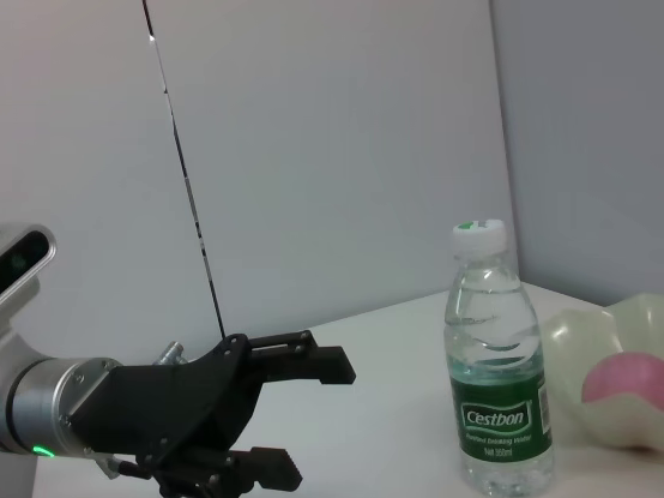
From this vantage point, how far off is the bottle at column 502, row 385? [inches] 17.6 inches
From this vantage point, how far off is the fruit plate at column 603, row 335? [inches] 24.2 inches
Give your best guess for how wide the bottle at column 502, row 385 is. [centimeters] 5.8 centimeters
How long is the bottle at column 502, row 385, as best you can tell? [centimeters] 17.9 centimeters
